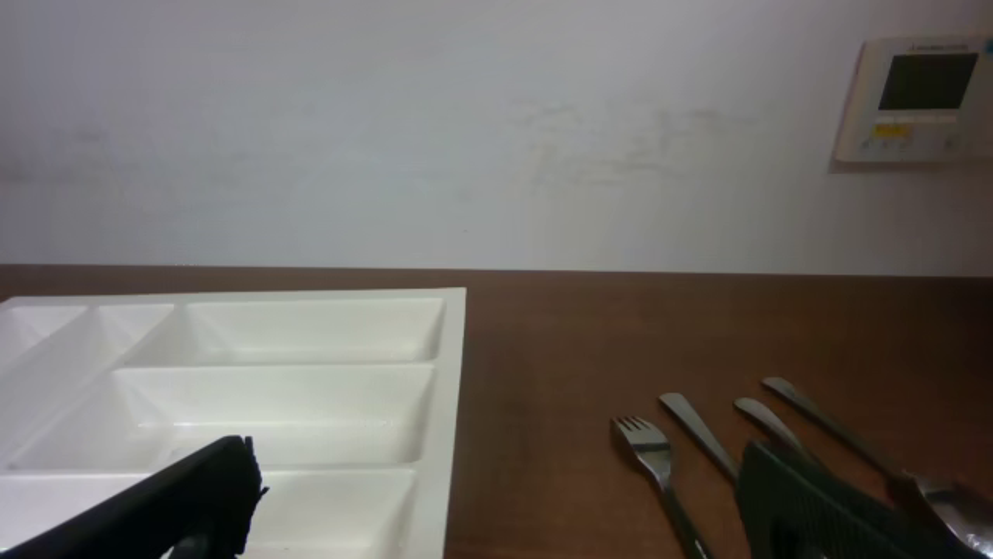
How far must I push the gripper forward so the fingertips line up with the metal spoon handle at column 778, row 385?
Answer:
Projected onto the approach axis, the distance from the fingertips to the metal spoon handle at column 778, row 385 comes to 271 millimeters.
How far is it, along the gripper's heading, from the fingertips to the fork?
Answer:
Ignoring sideways offset, the fork is ahead of the fingertips along the gripper's axis by 206 millimeters.
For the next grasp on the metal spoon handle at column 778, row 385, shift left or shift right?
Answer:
Relative to the gripper, the metal spoon handle at column 778, row 385 is on the right.
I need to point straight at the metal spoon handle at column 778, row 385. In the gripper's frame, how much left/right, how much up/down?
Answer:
In the gripper's own frame, pointing the fingers straight at the metal spoon handle at column 778, row 385 calls for a shift of 236 millimeters to the right and 183 millimeters down.
